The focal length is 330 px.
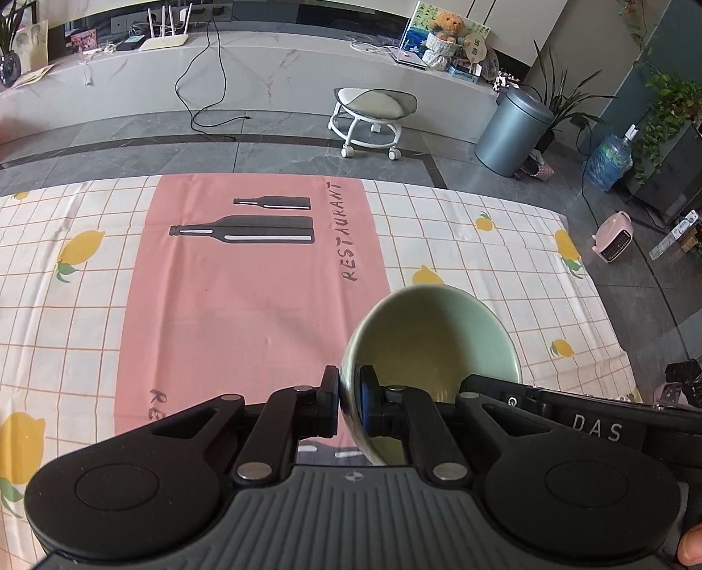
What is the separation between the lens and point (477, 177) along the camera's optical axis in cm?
132.9

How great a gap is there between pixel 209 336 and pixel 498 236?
1.424ft

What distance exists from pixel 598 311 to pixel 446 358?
47.6cm

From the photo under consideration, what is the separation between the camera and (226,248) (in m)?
0.356

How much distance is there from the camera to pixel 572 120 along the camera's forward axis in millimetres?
1653

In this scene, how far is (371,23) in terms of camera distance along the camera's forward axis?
3.881ft

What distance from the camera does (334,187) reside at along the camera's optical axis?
0.455 meters

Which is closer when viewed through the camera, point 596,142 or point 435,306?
point 435,306

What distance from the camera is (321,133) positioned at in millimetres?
1227

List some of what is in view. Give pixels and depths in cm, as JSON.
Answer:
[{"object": "grey bin", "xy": [515, 133], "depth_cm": 122.4}, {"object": "whole word RESTAURANT", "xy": [344, 233], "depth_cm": 40.8}, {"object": "pink panel", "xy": [244, 318], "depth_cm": 31.9}, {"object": "wheeled stool", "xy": [373, 115], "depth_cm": 107.7}, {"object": "tablecloth", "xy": [84, 318], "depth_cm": 26.8}, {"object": "green bowl", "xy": [429, 340], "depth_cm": 18.0}]

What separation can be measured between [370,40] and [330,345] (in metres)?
1.526

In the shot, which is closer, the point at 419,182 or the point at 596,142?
the point at 419,182

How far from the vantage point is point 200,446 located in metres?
0.064

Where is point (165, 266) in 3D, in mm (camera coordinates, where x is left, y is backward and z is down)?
(204, -325, -21)

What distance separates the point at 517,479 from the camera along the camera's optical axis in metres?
0.051

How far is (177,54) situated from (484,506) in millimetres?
1452

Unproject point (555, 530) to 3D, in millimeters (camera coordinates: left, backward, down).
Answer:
(-34, -36, 41)

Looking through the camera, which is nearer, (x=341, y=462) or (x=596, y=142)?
(x=341, y=462)
